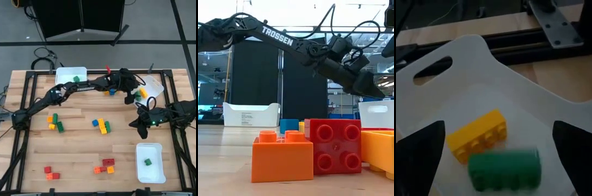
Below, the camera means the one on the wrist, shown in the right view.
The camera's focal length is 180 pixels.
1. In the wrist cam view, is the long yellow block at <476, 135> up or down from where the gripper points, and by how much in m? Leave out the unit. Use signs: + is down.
0.038
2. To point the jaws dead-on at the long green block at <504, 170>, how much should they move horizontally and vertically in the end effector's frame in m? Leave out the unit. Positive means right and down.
0.005, 0.046
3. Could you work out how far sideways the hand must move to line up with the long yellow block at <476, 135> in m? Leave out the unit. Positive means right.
-0.020
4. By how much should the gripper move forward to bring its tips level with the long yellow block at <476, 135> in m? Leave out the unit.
0.055
